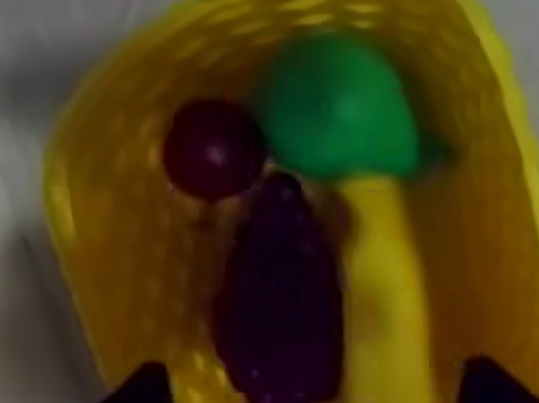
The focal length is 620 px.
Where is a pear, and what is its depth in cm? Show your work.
Location: (337, 109)
Opposite edges: (255, 105), (410, 105)
Apparent span = 410 - 255 = 155 px
Actual span: about 6.7 cm
Distance from the camera = focal length * actual span / apparent span = 620 * 6.7 / 155 = 26.8 cm
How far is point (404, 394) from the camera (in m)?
0.289
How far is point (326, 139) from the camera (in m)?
0.253
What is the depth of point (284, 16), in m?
0.245
